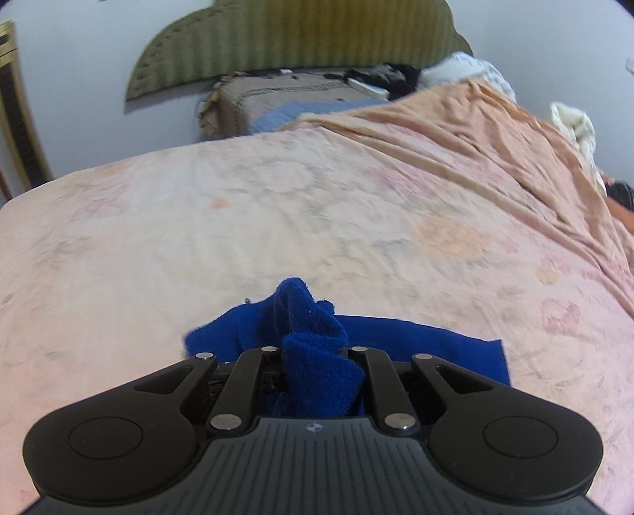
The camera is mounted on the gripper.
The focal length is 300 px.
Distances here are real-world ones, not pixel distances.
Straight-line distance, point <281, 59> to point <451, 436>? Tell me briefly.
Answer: Point <281, 59> and point <451, 436> sit about 142.4 cm from each other.
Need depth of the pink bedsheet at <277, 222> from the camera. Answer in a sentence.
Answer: In this image, the depth of the pink bedsheet at <277, 222> is roughly 35.0 cm.
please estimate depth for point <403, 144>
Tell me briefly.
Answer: Looking through the camera, point <403, 144> is about 48.3 cm away.
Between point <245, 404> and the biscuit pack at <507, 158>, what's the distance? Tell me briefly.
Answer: I don't see a biscuit pack.
